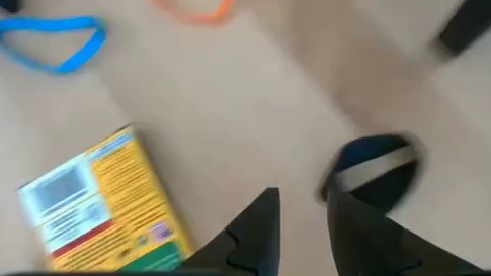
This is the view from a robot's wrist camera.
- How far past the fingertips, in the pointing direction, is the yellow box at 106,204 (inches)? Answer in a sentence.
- For the fingertips to be even with the yellow box at 106,204, the arm must advance 2.1 inches.
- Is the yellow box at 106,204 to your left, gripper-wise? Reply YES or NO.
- YES
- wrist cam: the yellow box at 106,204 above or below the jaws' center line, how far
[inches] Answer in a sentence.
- Looking through the wrist camera, the vertical separation between the gripper's forward line and the yellow box at 106,204 is 1.3 inches down.
